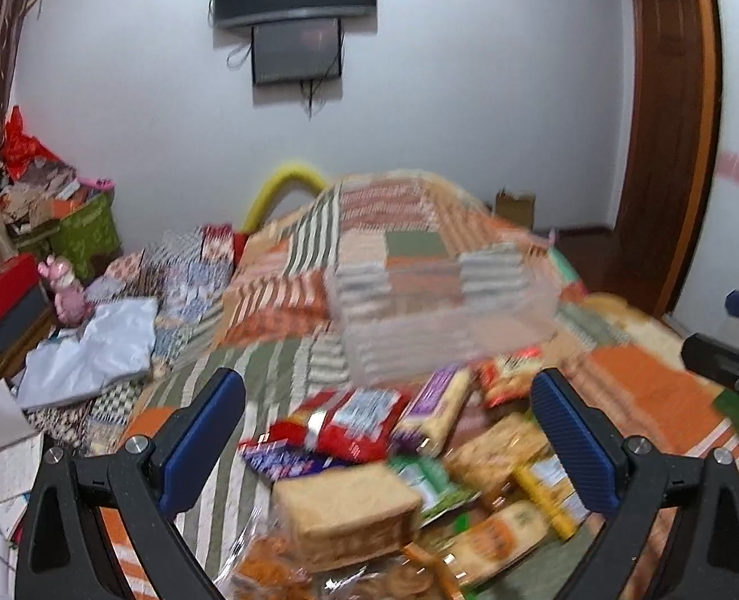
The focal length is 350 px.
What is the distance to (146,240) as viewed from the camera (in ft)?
5.058

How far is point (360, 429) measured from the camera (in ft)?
0.790

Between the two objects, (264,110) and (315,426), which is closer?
(315,426)

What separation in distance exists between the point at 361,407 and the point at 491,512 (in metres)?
0.131

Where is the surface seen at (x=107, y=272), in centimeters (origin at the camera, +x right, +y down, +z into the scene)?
(-90.4, -7.3, 93.5)

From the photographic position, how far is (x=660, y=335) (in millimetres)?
371

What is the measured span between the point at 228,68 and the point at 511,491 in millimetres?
1710

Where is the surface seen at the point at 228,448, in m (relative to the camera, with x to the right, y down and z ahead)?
(-0.126, 0.134, 0.271)

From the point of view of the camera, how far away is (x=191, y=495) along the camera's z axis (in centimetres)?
7.0

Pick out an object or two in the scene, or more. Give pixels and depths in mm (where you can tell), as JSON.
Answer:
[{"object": "bread pack", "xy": [349, 515], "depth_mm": 151}, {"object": "purple-and-cream bar", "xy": [442, 408], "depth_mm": 273}, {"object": "clear bin", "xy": [439, 315]}]

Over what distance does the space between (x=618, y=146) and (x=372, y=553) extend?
2.598 metres

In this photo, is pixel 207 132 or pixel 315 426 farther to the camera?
pixel 207 132

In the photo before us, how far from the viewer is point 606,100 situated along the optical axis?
1.548m

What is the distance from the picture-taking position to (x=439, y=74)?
4.549 ft

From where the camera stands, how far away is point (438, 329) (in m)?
0.410

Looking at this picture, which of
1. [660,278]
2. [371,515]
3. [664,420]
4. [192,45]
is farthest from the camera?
[660,278]

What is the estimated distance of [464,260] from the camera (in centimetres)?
53.8

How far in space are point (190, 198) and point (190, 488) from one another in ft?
5.700
